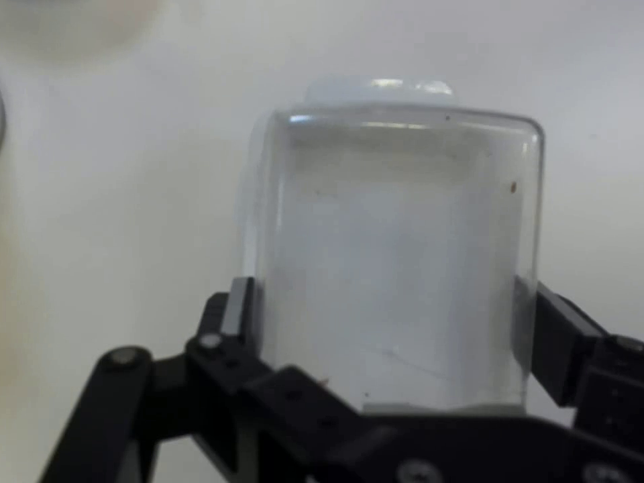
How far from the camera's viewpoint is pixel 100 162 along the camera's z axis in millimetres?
219

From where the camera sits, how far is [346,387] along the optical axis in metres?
0.207

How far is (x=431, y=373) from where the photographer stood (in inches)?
8.25

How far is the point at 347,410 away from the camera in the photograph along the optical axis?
0.090 meters

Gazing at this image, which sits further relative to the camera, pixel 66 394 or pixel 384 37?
pixel 384 37

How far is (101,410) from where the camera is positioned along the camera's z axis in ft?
0.298

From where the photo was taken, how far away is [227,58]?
229mm

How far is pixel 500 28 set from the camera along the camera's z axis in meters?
0.254

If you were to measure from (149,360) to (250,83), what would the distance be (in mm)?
160

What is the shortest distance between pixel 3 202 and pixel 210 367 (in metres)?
0.165

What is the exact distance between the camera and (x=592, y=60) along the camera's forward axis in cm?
26.3

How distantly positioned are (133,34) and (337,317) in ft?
0.518

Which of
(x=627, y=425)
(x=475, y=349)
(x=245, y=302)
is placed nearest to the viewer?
(x=627, y=425)

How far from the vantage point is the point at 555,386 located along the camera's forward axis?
0.461 ft

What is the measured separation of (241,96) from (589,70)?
0.178m

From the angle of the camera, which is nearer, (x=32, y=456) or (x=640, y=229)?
(x=32, y=456)

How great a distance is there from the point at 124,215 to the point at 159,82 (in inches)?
2.51

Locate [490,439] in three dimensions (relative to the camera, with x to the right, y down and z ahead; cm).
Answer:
(3.1, 3.7, 9.3)

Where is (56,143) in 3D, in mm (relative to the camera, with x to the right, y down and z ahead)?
(-120, -44, 215)

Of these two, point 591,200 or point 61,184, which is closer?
point 61,184

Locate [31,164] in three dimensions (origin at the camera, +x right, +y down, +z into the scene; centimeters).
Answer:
(-13.1, -3.5, 21.3)

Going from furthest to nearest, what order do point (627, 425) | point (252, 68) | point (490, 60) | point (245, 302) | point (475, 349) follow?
point (490, 60) > point (252, 68) > point (475, 349) > point (245, 302) > point (627, 425)

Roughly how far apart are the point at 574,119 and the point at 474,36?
0.219 feet
